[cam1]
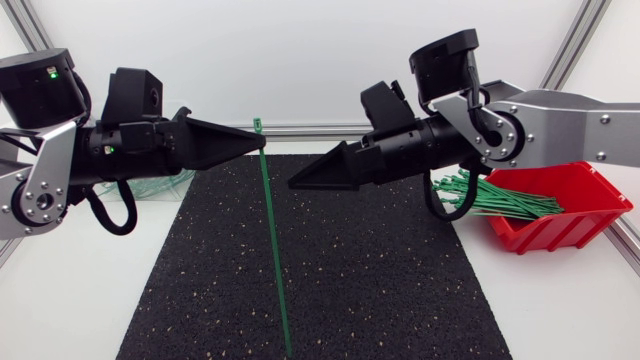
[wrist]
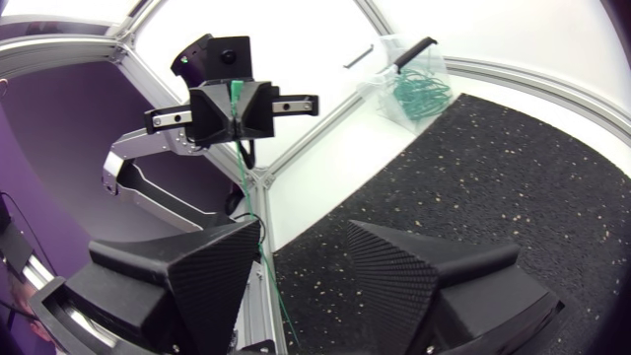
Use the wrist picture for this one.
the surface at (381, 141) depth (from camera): 537 millimetres.
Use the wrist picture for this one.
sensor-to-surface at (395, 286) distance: 64 millimetres.
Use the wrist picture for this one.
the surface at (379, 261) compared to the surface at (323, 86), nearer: The surface at (379, 261).
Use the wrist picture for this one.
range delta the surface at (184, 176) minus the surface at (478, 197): 1290 millimetres.
